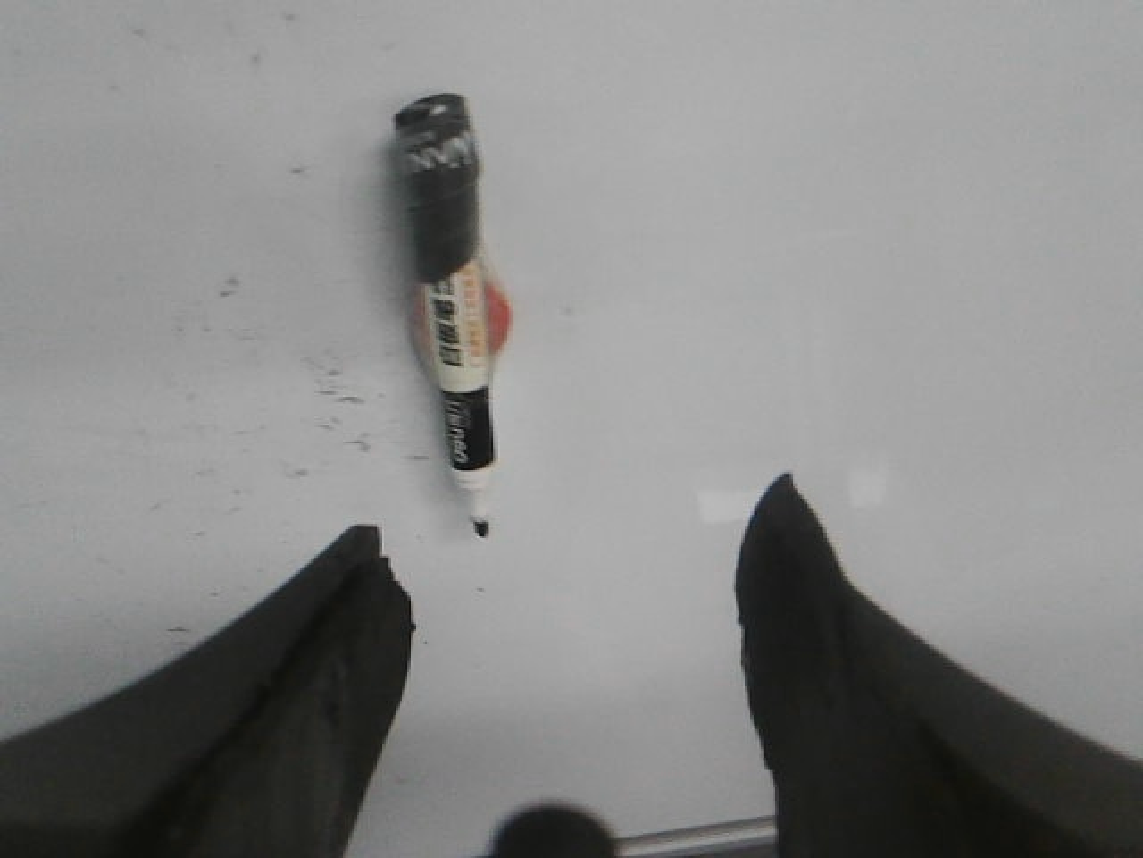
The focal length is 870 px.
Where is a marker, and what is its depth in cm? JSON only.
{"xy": [434, 129], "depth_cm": 21.8}
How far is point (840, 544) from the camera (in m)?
0.333
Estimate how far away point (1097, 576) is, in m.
0.352
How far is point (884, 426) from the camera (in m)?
0.309
